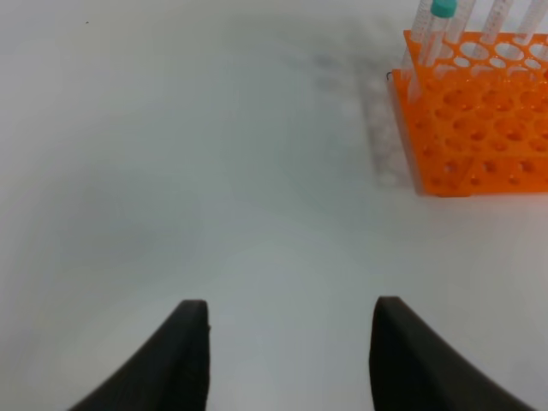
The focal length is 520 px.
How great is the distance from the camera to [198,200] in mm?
386

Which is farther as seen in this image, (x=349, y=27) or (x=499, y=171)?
(x=349, y=27)

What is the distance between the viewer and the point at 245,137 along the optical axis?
43.1 centimetres

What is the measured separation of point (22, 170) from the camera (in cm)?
38.8

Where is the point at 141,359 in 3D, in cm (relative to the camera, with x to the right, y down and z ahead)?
(-2.6, 2.9, 10.0)

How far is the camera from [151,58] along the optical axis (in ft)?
1.58

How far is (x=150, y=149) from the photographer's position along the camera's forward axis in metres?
0.41

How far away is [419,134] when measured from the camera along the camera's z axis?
0.42 metres

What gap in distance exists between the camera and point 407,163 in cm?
42.9

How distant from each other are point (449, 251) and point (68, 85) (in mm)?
340

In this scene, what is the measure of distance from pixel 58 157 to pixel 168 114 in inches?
3.70

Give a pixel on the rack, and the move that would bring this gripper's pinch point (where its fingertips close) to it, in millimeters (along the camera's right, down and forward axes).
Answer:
(479, 121), offset (148, -96, 270)

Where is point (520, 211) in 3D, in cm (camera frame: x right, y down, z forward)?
(18.9, 0.2, 40.9)

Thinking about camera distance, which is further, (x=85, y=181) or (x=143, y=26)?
(x=143, y=26)

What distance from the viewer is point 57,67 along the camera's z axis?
0.46 m

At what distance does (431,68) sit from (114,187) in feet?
0.86

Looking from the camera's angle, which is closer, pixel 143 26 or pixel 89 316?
pixel 89 316

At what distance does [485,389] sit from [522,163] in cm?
36.5
